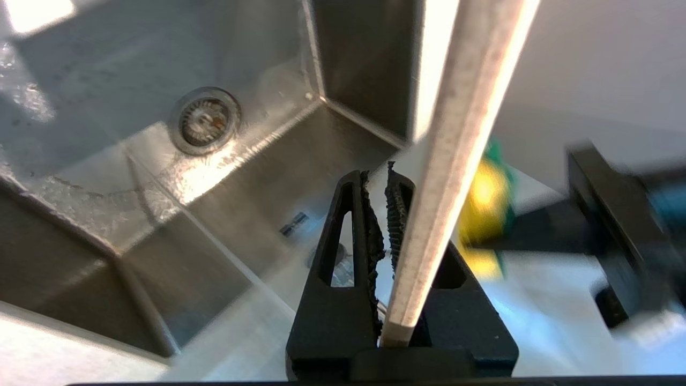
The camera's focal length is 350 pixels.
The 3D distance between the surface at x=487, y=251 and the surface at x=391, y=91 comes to 17 inches.
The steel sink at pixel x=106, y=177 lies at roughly 18 inches from the camera.
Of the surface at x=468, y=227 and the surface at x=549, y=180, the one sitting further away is the surface at x=549, y=180.
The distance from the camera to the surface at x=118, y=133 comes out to 18 inches.
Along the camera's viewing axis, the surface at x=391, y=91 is 23 inches out.
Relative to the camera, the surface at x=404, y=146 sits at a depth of 25 inches.
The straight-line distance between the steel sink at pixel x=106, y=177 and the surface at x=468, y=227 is 19 inches.
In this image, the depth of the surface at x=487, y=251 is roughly 8 inches.
